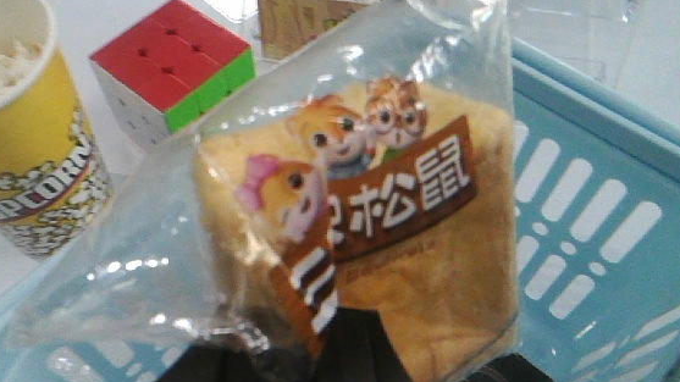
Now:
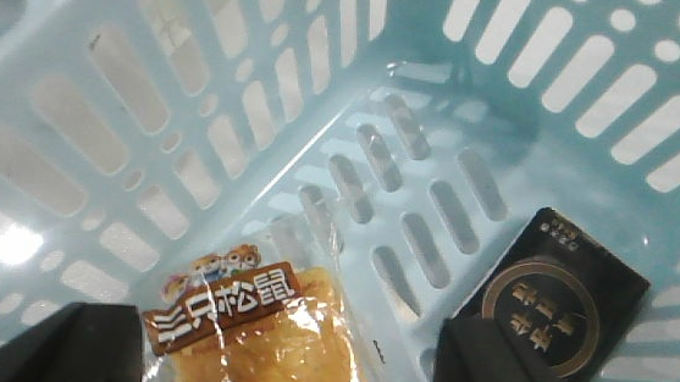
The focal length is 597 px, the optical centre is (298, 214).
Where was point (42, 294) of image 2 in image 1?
[147, 367]
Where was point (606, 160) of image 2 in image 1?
[523, 296]
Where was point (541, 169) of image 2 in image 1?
hidden
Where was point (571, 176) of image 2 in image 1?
hidden
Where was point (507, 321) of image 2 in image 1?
out of view
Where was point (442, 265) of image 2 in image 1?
hidden
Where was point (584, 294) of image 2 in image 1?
out of view
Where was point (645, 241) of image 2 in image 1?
[555, 354]
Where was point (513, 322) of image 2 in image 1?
out of view
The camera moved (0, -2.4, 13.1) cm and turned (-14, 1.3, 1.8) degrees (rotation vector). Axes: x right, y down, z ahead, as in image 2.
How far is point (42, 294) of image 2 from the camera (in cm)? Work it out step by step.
Match in image 1: (147, 367)
Lens distortion: small
With the camera's turn undone = (147, 367) rotated by (14, -1.3, -1.8) degrees = (140, 223)
Parallax in x = 140 - 42 = 98 px
Pixels from centre = 140 - 298 = -158 px
Depth = (focal length * move right - pixels from centre * move ahead) / parallax = (597 * 0 - (-158) * 13.1) / 98 = (0 - (-2069.8)) / 98 = 2069.8 / 98 = 21.1 cm
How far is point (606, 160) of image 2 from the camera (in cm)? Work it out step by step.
Match in image 1: (523, 296)
Lens distortion: small
With the camera's turn undone = (523, 296) rotated by (14, -1.3, -1.8) degrees = (507, 142)
Parallax in x = 507 - 606 = -99 px
Pixels from centre = 507 - 298 = 209 px
Depth = (focal length * move right - pixels from centre * move ahead) / parallax = (597 * 0 - 209 * 13.1) / (-99) = (0 - 2737.9) / (-99) = -2737.9 / (-99) = 27.7 cm
